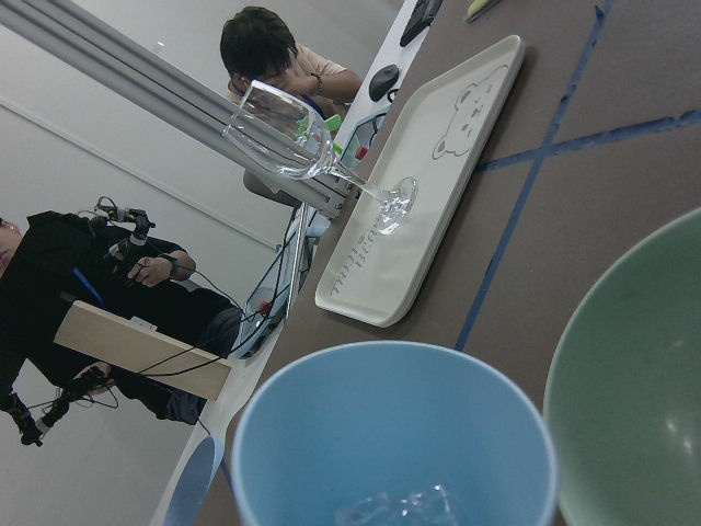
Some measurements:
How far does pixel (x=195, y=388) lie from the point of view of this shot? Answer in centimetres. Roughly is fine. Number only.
124
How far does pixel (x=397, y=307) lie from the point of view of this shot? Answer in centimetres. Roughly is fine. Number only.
43
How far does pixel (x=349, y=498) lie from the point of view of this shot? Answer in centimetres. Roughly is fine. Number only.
19
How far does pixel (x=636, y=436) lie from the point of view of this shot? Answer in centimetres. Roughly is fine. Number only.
19
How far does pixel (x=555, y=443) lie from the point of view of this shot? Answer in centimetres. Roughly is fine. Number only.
19
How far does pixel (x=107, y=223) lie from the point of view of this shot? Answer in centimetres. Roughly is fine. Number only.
130
